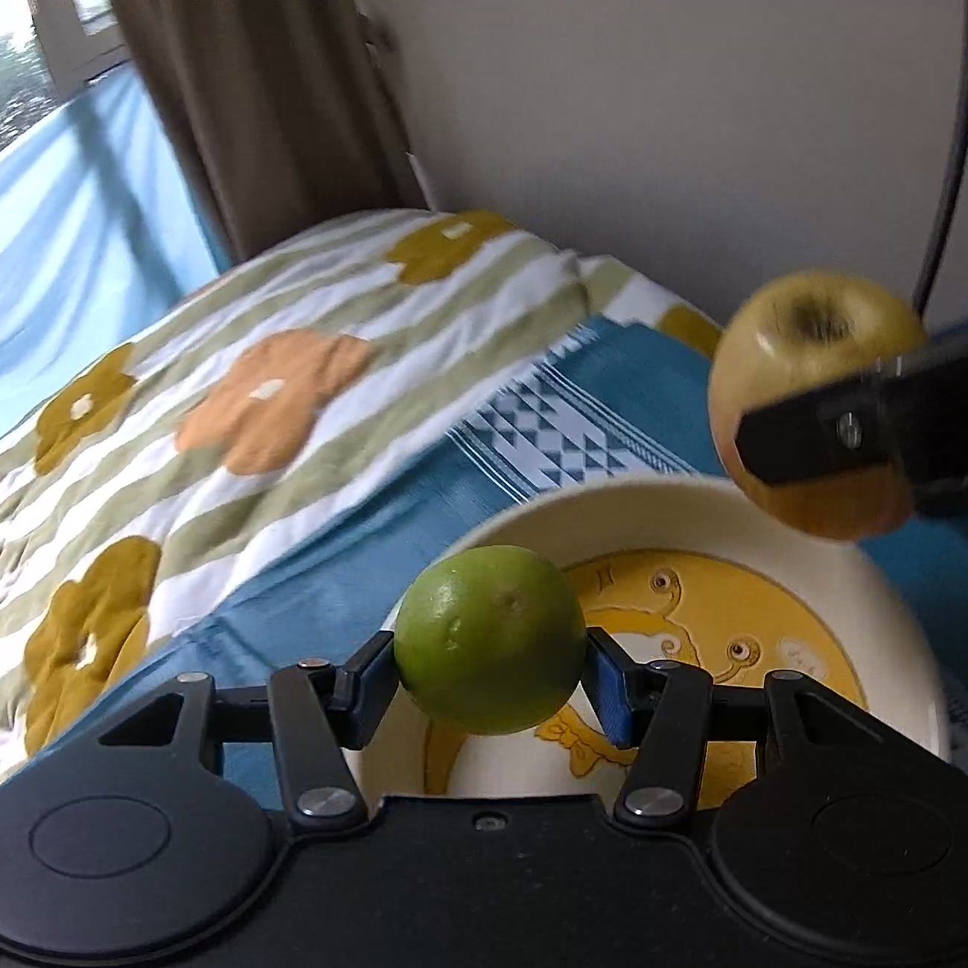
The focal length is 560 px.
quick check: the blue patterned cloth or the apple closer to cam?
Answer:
Looks like the apple.
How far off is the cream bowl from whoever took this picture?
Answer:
The depth is 15 centimetres.
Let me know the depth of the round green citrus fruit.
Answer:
Close to 12 centimetres.
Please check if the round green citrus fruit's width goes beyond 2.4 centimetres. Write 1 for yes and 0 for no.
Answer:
1
